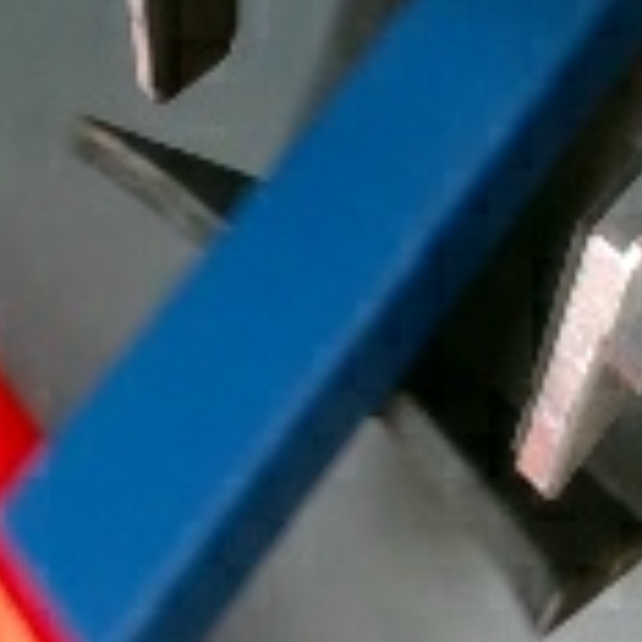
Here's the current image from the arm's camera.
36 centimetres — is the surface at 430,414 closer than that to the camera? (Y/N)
Y
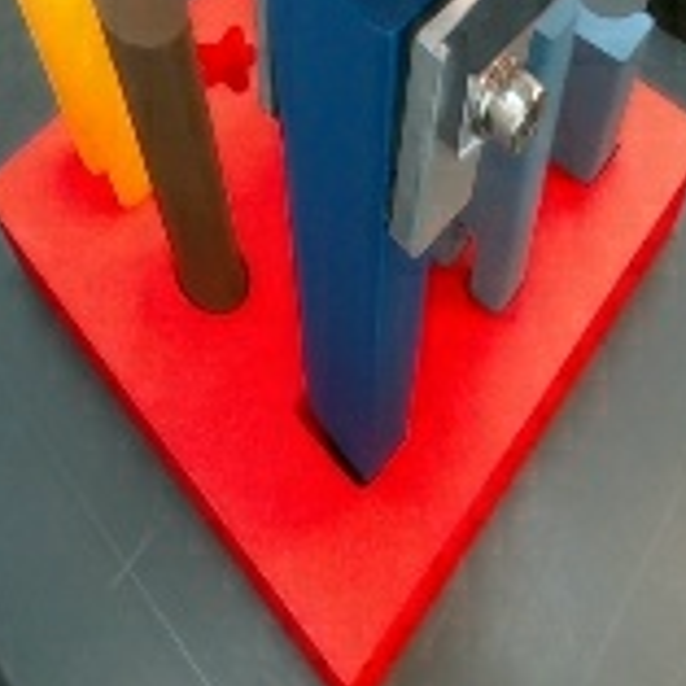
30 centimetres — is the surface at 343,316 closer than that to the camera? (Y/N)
Y
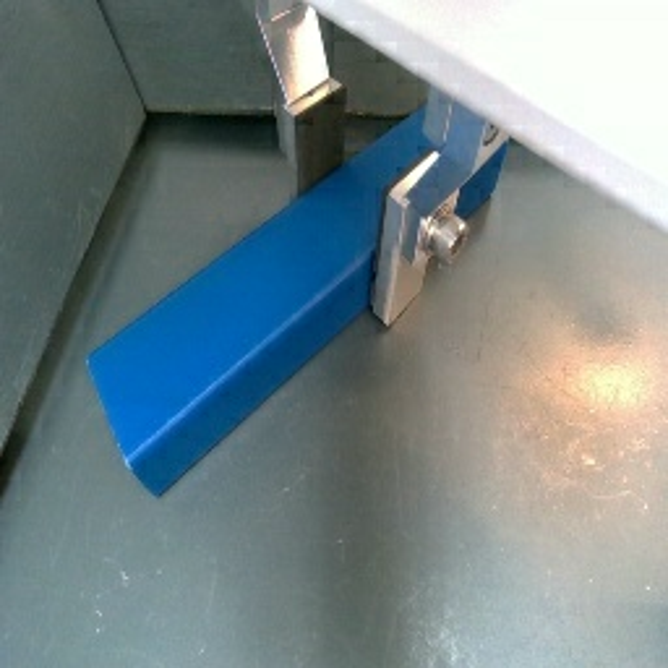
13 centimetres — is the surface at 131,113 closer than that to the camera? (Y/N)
N
